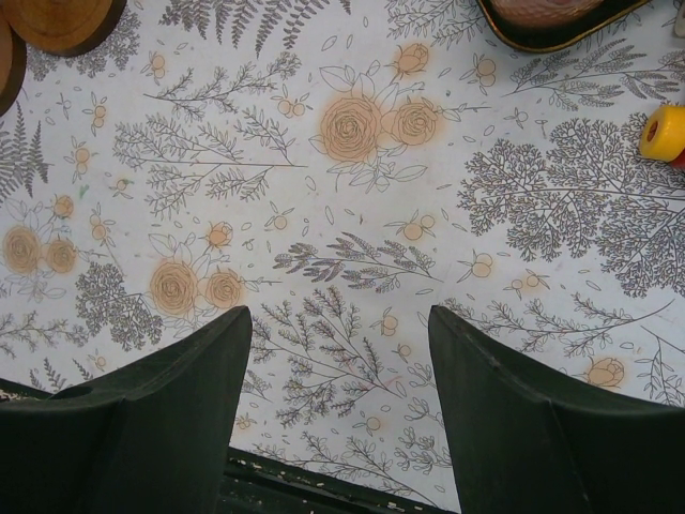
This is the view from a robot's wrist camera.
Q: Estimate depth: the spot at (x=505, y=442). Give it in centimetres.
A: Approx. 8.0 centimetres.
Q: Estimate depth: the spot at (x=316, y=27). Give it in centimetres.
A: Approx. 27.2 centimetres.
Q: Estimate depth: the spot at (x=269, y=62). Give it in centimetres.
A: Approx. 28.1 centimetres.
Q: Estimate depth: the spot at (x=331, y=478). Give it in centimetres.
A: Approx. 28.9 centimetres.
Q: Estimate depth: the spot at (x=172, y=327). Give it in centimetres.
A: Approx. 31.2 centimetres.
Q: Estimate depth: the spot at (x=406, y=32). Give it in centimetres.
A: Approx. 25.8 centimetres.
